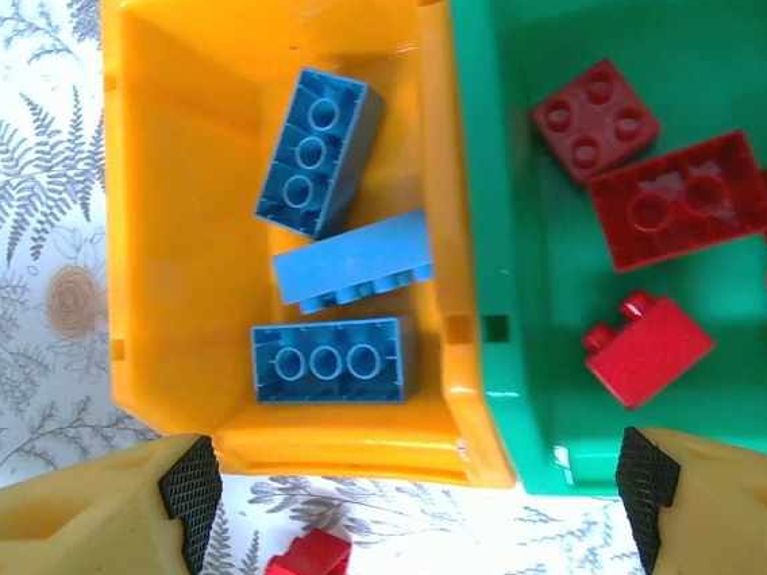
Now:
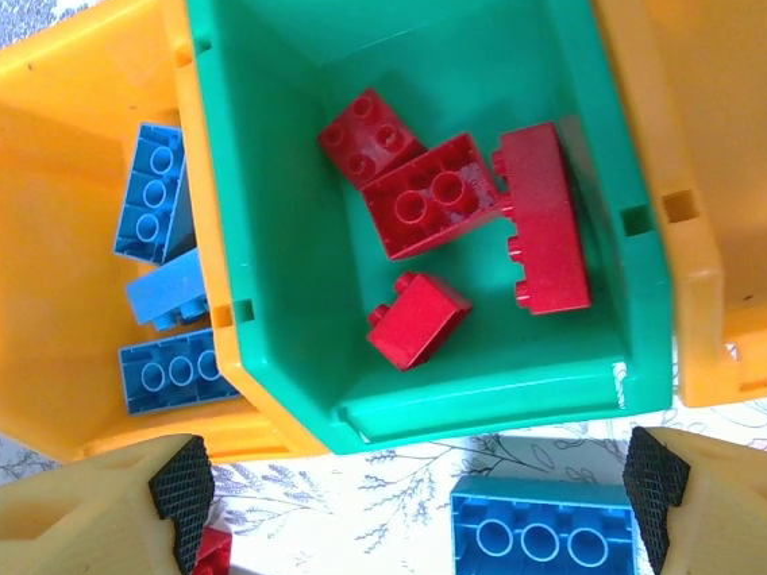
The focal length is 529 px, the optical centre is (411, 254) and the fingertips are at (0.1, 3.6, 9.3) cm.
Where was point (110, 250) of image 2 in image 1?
[249, 211]
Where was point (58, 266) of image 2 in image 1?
[197, 225]
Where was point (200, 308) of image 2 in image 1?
[357, 295]
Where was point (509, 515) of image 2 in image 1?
out of view
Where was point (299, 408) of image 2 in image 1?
[518, 443]
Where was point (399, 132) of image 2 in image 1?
[641, 118]
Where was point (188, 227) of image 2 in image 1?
[346, 198]
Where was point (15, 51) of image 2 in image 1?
out of view
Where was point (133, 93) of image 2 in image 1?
[297, 31]
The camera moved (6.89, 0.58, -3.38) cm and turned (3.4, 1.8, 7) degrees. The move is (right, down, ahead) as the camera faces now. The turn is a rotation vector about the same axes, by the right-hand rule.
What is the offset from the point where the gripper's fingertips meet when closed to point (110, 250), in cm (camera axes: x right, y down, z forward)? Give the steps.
Match in image 1: (249, 211)
Lens distortion: small
With the camera's turn undone = (249, 211) rotated by (-3.4, -1.8, -7) degrees = (229, 263)
Parallax in x = 229 - 110 = 119 px
Pixels from centre = 229 - 411 = -182 px
Depth = (focal length * move right - pixels from centre * move ahead) / parallax = (529 * 6.89 - (-182) * (-3.38)) / 119 = (3644.81 - 615.16) / 119 = 3029.65 / 119 = 25.5 cm
Right of the camera = (x - centre x) * depth / focal length = (110 - 411) * 25.5 / 529 = -14.5 cm
Down from the camera = (y - centre y) * depth / focal length = (250 - 254) * 25.5 / 529 = -0.2 cm
Offset = (right, down, depth) - fingertips = (-14.5, -0.2, 25.5) - (0.1, 3.6, 9.3) = (-14.6, -3.8, 16.2) cm
Would closing now pinch that exact spot? no
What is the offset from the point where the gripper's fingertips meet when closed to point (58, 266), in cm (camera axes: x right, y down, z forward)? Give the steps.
Match in image 1: (197, 225)
Lens distortion: small
With the camera's turn undone = (197, 225) rotated by (-3.4, -1.8, -7) degrees = (177, 284)
Parallax in x = 177 - 58 = 119 px
Pixels from centre = 177 - 411 = -234 px
Depth = (focal length * move right - pixels from centre * move ahead) / parallax = (529 * 6.89 - (-234) * (-3.38)) / 119 = (3644.81 - 790.92) / 119 = 2853.89 / 119 = 24.0 cm
Right of the camera: about -16.3 cm
Down from the camera: about 0.5 cm
Offset = (right, down, depth) - fingertips = (-16.3, 0.5, 24.0) - (0.1, 3.6, 9.3) = (-16.4, -3.1, 14.7) cm
Would closing now pinch that exact spot? no
